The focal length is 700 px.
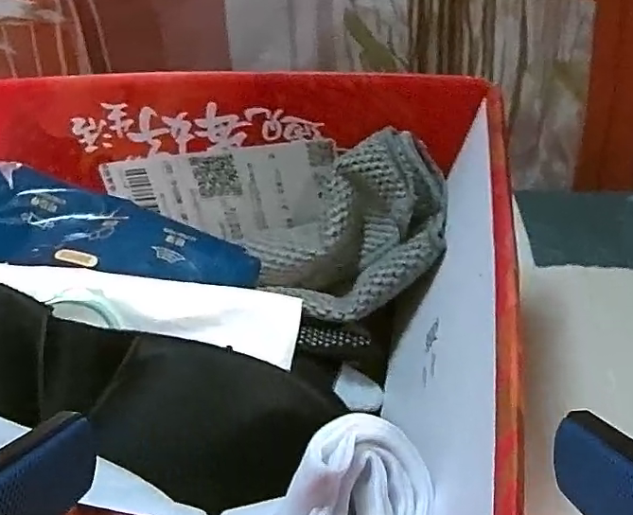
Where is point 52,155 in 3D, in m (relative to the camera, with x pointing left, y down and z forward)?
(0.144, -0.055, 0.368)

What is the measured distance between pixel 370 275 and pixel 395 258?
0.53 inches

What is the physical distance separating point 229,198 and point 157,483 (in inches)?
6.92

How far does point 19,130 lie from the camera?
36.1cm

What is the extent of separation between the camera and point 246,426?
0.768 ft

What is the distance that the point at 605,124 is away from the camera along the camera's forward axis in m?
0.52

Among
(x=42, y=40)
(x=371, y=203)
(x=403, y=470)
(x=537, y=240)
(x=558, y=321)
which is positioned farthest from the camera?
(x=42, y=40)

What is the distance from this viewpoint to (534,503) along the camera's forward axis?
282 mm

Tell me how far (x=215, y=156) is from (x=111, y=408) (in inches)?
6.12

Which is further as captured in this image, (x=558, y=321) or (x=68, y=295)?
(x=558, y=321)

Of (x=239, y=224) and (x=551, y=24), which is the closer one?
(x=239, y=224)

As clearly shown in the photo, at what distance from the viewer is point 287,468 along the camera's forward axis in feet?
0.76

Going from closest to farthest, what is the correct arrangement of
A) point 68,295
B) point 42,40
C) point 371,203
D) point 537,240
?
point 68,295 < point 371,203 < point 537,240 < point 42,40

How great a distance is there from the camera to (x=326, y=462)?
0.19 metres

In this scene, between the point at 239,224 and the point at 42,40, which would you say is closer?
the point at 239,224

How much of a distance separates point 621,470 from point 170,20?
1.687 feet

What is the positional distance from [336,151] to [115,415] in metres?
0.17

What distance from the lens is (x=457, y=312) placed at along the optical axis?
0.24m

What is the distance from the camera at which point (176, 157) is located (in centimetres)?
35.3

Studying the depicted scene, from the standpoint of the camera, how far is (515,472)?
15.4cm

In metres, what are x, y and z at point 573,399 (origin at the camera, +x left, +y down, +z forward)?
(-0.124, 0.068, 0.323)

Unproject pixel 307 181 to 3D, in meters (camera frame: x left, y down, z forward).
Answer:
(0.005, -0.037, 0.349)

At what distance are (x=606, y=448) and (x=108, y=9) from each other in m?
0.53
